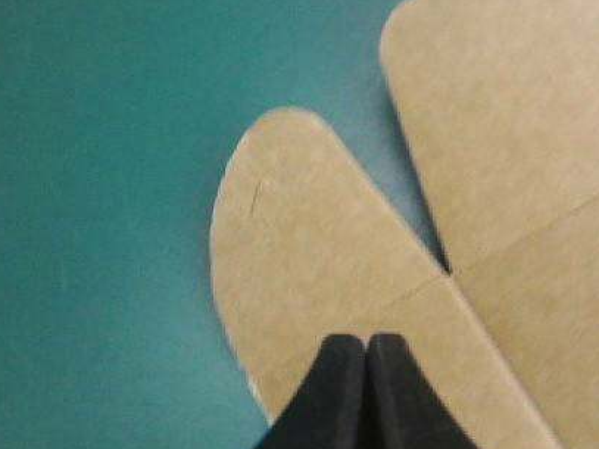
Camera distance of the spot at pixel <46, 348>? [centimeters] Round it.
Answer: roughly 33 centimeters
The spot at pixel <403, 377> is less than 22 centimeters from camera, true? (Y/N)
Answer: Y
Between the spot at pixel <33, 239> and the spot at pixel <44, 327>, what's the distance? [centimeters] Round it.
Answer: roughly 4 centimeters
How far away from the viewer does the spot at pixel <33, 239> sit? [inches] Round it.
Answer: roughly 13 inches
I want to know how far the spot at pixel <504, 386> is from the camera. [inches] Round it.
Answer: roughly 11 inches
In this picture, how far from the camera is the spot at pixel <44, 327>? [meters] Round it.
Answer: roughly 0.33 meters
